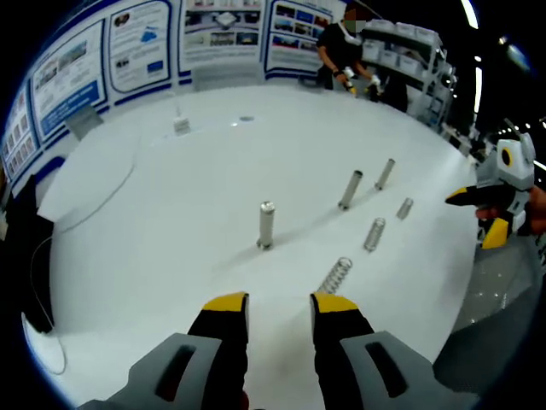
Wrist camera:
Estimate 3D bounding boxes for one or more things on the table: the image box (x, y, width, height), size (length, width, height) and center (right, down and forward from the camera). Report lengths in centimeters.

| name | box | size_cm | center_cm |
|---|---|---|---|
| silver metal cylinder | [257, 202, 19, 48] | [1.2, 1.2, 5.8] | [-0.6, 2.3, 16.4] |

